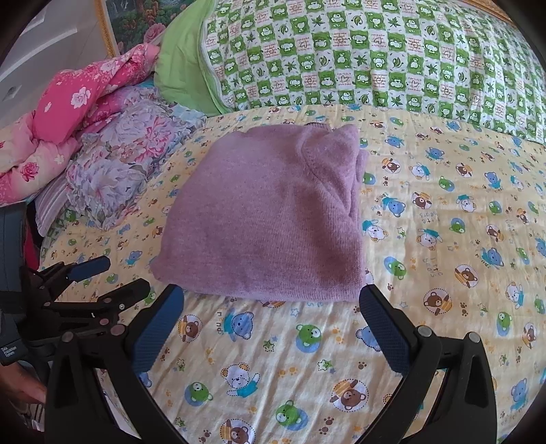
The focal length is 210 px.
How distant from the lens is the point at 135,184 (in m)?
0.463

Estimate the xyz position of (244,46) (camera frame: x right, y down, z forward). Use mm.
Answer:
(-66, -437, 371)

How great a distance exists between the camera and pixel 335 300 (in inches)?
5.67

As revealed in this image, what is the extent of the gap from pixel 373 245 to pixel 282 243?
0.394ft

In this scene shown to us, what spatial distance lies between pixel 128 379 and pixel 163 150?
0.601 metres

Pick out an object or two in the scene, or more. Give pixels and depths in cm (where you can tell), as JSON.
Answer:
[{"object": "pink flowered blanket", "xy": [75, 102]}, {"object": "yellow bear-print sheet", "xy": [444, 273], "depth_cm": 16.4}, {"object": "green checked quilt", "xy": [375, 58], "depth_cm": 29.0}, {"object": "small purple knit sweater", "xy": [273, 219], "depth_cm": 18.7}]

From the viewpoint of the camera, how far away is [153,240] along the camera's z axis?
12.58 inches

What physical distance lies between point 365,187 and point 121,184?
1.769ft

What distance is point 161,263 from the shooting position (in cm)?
21.3

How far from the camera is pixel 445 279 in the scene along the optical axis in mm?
159

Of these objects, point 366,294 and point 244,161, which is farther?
point 244,161

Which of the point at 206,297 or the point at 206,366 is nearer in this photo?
the point at 206,366

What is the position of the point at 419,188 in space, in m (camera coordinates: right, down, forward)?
(0.220, -0.055, 0.250)

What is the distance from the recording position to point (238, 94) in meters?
0.493

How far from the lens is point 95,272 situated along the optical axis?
0.177 meters

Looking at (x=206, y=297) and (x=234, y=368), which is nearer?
(x=234, y=368)

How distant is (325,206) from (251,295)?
0.102m

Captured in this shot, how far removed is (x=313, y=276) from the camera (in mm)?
149
